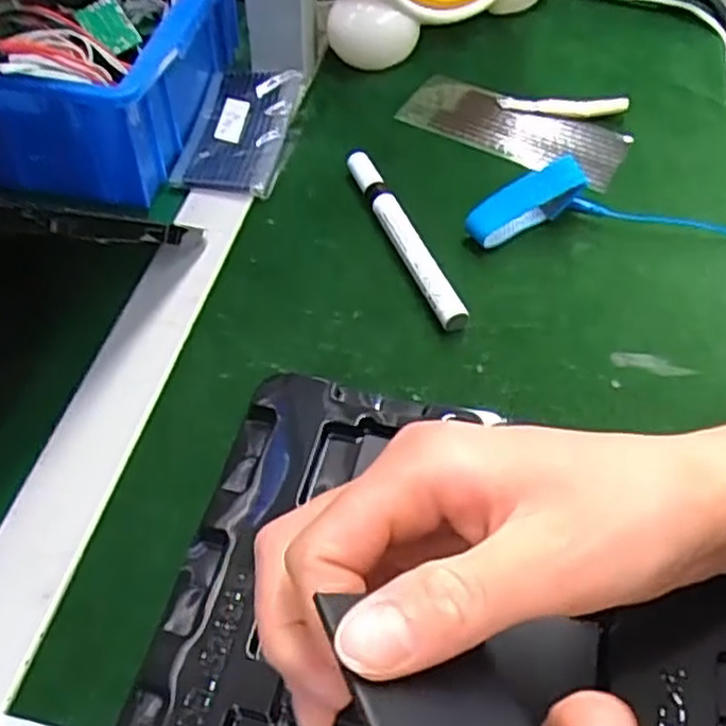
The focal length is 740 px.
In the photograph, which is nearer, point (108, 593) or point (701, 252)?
point (108, 593)

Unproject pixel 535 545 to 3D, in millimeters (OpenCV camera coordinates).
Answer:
(42, 45, 182)

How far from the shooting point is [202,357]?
1.261 ft

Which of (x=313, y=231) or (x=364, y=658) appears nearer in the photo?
(x=364, y=658)

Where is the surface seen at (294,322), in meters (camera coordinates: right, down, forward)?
(-0.037, -0.022, 0.404)

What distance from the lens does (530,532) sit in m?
0.185

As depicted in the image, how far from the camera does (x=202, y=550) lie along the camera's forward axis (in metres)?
0.305

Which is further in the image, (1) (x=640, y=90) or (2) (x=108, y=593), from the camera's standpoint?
(1) (x=640, y=90)

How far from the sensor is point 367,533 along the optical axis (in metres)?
0.191

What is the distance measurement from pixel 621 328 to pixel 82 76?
0.313m

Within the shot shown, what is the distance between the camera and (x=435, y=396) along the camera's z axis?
37.4 cm

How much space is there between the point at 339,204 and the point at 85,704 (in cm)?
30.0

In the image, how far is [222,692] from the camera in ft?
0.860

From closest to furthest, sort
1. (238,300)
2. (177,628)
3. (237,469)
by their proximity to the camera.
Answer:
1. (177,628)
2. (237,469)
3. (238,300)

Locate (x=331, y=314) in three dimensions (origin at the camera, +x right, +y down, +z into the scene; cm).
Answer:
(-1.7, -2.6, 40.5)

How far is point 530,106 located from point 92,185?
29.5cm

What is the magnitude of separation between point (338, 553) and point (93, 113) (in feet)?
1.023

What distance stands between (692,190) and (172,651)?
1.328 feet

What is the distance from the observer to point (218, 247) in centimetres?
42.2

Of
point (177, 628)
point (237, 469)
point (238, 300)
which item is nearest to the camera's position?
point (177, 628)

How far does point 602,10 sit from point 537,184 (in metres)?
0.273

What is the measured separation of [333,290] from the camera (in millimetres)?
417

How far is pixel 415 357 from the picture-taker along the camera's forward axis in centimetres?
38.6
